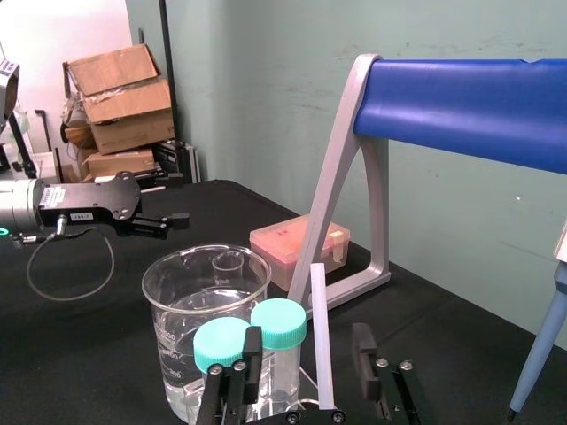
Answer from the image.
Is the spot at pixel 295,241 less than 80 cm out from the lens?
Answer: Yes
